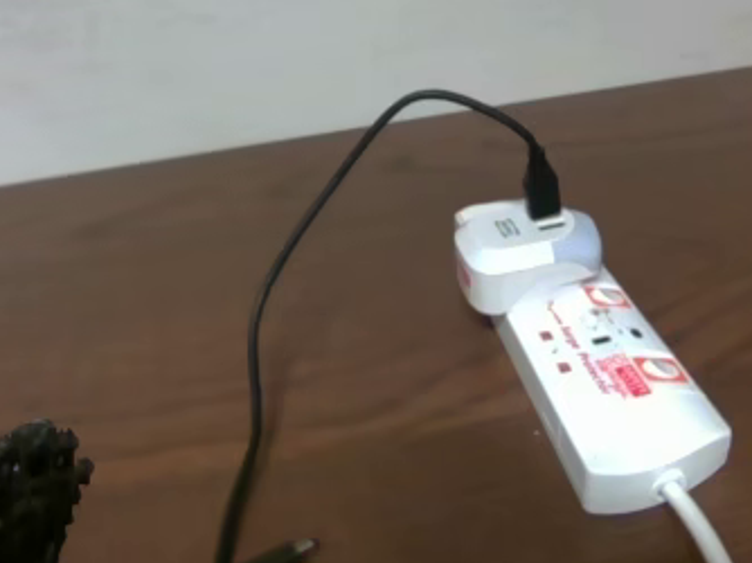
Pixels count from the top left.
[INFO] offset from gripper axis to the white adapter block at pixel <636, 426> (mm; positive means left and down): -83, 120
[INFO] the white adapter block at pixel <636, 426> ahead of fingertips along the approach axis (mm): 153
